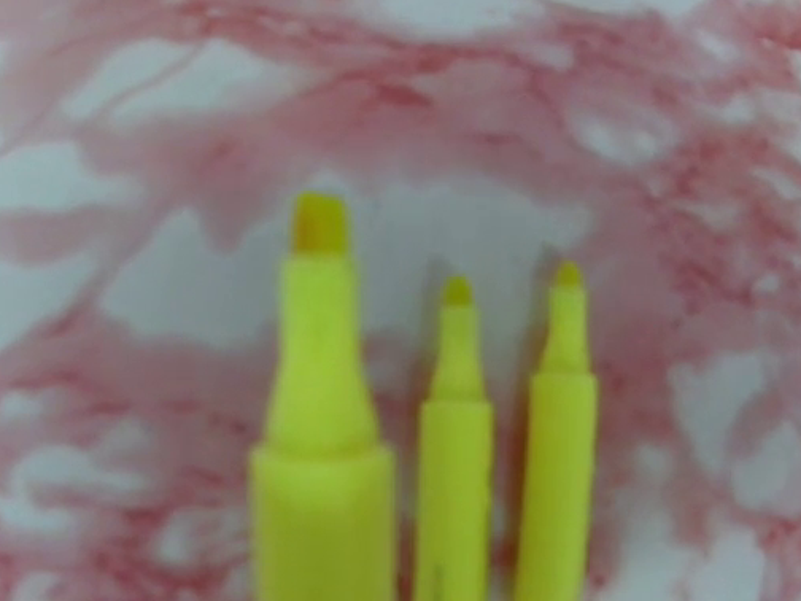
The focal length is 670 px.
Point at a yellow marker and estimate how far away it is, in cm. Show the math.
Position in the image: (455, 428)
Edges: (419, 487), (490, 489)
Span in pixels = √((490 − 419)² + (489 − 487)²) = 71 px
True span ≈ 1.4 cm
Distance = focal length × true span ÷ span in pixels = 670 × 1.4 ÷ 71 = 13.2 cm
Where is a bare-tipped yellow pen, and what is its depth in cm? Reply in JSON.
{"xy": [557, 461], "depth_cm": 13.1}
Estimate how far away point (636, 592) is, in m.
0.143
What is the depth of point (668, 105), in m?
0.155
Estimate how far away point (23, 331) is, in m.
0.131
